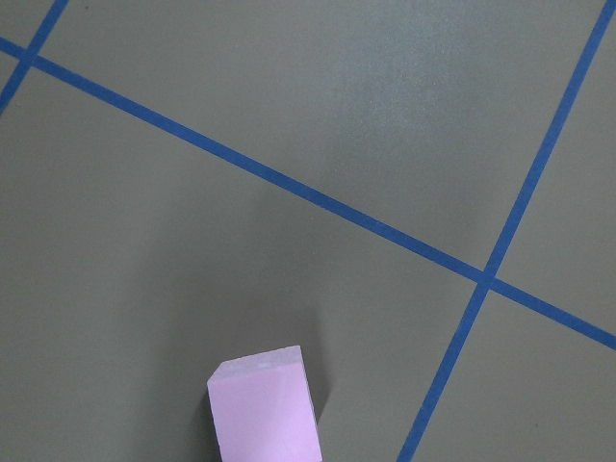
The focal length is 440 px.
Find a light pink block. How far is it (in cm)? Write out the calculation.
Position in the image: (260, 395)
Edge pixels: (215, 421), (311, 403)
Apparent size = √((311 - 215)² + (421 - 403)²) = 98 px
Real size ≈ 6.0 cm
Depth = focal length · real size / apparent size = 440 · 6.0 / 98 = 26.9 cm
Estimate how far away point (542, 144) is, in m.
0.356
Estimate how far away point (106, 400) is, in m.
0.332
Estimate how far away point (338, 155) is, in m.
0.351
